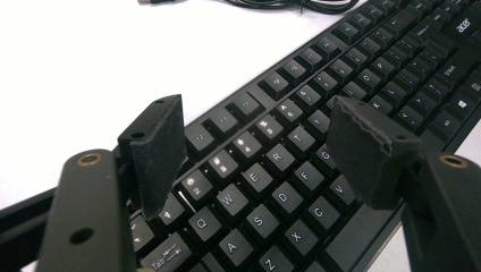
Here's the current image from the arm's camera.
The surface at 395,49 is 2 cm above the table.
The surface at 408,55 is 2 cm above the table.
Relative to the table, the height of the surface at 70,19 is 0 cm.
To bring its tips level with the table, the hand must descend 6 cm.
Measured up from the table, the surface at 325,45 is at 2 cm.
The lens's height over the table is 15 cm.
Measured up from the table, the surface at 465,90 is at 2 cm.
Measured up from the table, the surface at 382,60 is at 2 cm.
